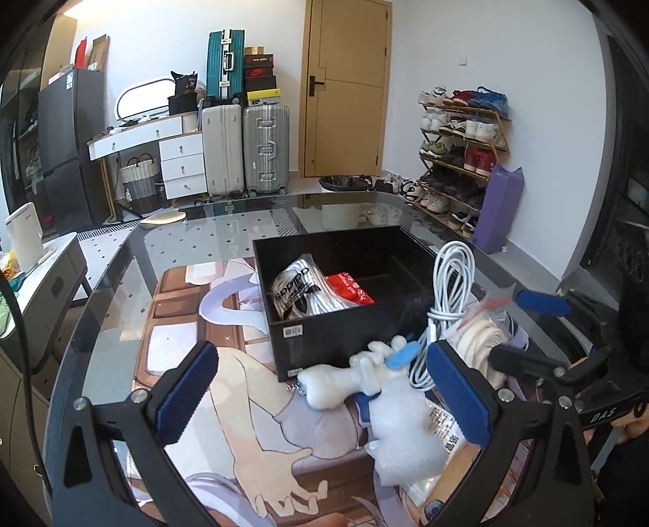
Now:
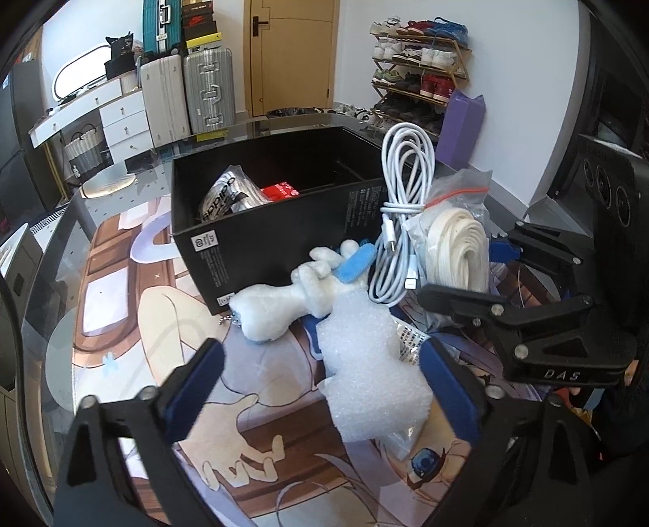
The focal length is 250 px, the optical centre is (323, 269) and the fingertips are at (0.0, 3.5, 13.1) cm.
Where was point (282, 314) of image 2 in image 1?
[341, 390]
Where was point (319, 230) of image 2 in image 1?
[377, 326]
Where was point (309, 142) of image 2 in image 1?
[370, 237]
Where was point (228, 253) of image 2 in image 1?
[307, 340]
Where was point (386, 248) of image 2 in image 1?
[427, 346]
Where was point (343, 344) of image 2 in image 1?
[389, 417]
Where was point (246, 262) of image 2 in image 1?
[316, 345]
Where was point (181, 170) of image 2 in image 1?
[260, 251]
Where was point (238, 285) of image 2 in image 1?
[307, 362]
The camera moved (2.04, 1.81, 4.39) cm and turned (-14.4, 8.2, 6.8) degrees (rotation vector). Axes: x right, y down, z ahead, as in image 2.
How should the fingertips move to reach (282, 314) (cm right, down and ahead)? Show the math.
Same point in image 1: (341, 390)
Lens distortion: too large to triangulate
Estimated depth ≈ 14.7 cm
Right of the camera = (x - centre x) * depth / focal length = (282 - 323) * 14.7 / 250 = -2.4 cm
Down from the camera = (y - centre y) * depth / focal length = (314 - 269) * 14.7 / 250 = 2.6 cm
From the fingertips = (right, down, depth) - fingertips = (-2.4, 2.6, 14.7) - (0.0, 3.5, 13.1) = (-2.4, -0.9, 1.6) cm
Between the fingers? no
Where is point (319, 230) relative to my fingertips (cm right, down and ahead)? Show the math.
Same point in image 1: (377, 326)
Lens distortion: too large to triangulate
Estimated depth ≈ 15.7 cm
Right of the camera = (x - centre x) * depth / focal length = (319 - 323) * 15.7 / 250 = -0.3 cm
Down from the camera = (y - centre y) * depth / focal length = (230 - 269) * 15.7 / 250 = -2.4 cm
From the fingertips = (right, down, depth) - fingertips = (-0.3, -2.4, 15.7) - (0.0, 3.5, 13.1) = (-0.3, -5.9, 2.6) cm
Between the fingers? no
